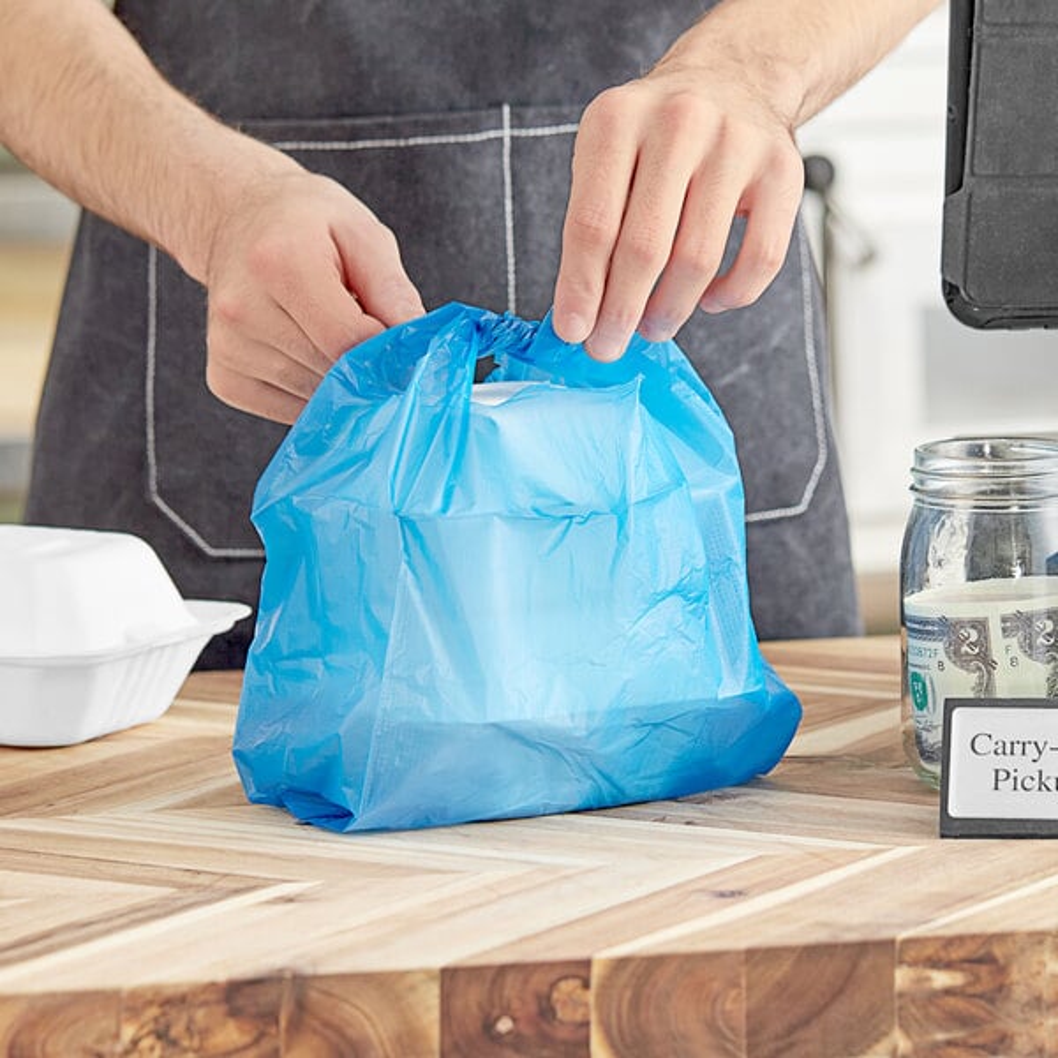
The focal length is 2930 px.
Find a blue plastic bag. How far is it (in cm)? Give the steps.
Location: (499, 586)
Endpoints: (245, 681), (737, 501)
Size in pixels = √((737 − 245)² + (681 − 501)²) = 524 px
True size ≈ 23.0 cm
Depth = focal length × true size / size in pixels = 2930 × 23.0 / 524 = 128.6 cm
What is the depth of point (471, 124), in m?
1.69
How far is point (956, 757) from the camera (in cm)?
124.5
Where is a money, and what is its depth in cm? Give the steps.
Location: (944, 670)
Endpoints: (924, 764), (956, 618)
Size in pixels = √((956 − 924)² + (764 − 618)²) = 149 px
True size ≈ 6.6 cm
Depth = focal length × true size / size in pixels = 2930 × 6.6 / 149 = 129.8 cm
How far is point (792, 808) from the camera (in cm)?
129.0
